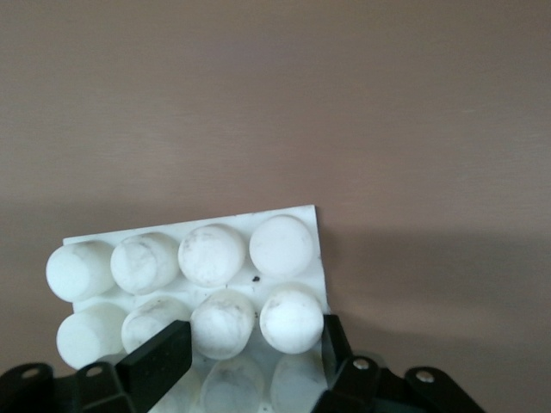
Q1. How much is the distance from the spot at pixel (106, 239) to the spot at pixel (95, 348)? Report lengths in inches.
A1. Straight line: 2.0 in.

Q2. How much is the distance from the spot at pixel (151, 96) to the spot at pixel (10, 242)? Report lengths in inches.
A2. Straight line: 4.3 in.

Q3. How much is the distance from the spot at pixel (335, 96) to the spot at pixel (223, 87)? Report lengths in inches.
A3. Straight line: 2.2 in.

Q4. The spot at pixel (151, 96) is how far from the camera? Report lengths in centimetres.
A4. I'd estimate 16.8 cm.

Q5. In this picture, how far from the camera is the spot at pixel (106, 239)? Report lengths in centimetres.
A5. I'd say 16.6 cm.

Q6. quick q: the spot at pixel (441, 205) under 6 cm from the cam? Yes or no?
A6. No

